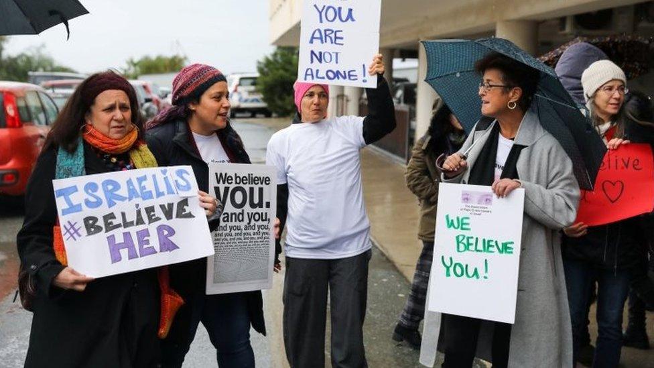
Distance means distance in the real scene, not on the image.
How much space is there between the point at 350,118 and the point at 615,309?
5.58 feet

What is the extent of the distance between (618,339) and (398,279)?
282cm

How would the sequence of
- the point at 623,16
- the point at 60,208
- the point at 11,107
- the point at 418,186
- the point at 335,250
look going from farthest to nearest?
1. the point at 11,107
2. the point at 623,16
3. the point at 418,186
4. the point at 335,250
5. the point at 60,208

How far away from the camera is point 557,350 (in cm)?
298

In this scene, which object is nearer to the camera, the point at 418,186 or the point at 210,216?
the point at 210,216

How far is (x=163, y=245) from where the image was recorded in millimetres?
2771

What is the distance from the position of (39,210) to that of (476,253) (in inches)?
69.4

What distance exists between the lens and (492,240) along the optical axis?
292 centimetres

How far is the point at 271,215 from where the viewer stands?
3.45m

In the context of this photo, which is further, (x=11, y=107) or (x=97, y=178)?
(x=11, y=107)

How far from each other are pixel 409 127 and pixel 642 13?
689cm

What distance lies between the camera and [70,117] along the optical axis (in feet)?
8.84

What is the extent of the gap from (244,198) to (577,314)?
5.96 feet

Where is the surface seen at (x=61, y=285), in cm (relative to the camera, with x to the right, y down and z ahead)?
(-96, 37, 253)

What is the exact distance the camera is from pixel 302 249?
364 centimetres

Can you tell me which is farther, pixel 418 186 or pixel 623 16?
pixel 623 16

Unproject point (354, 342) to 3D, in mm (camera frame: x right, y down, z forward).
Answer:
(142, 828, 3633)

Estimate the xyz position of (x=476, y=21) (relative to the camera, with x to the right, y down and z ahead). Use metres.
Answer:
(2.02, -2.19, 9.38)

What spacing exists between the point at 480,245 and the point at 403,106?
1167 centimetres

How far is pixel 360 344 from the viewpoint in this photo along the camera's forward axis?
3650 millimetres

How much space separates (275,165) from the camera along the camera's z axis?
11.9 ft

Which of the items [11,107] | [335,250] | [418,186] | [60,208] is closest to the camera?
[60,208]

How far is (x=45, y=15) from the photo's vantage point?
312 cm
